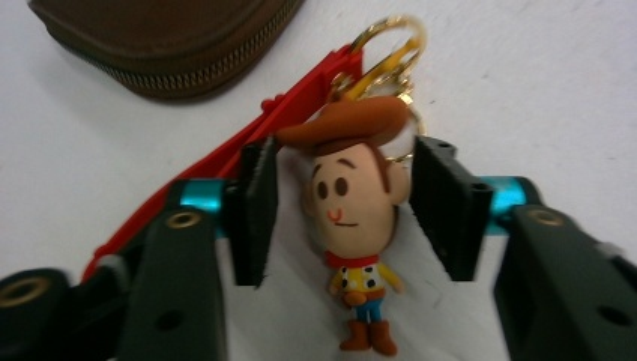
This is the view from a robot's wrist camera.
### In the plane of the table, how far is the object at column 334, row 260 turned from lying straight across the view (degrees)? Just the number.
6

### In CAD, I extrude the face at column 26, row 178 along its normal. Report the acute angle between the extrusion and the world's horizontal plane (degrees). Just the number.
90

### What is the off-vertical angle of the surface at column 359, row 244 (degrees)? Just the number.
59

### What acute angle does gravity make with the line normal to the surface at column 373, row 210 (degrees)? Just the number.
21

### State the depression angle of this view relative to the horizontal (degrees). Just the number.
70

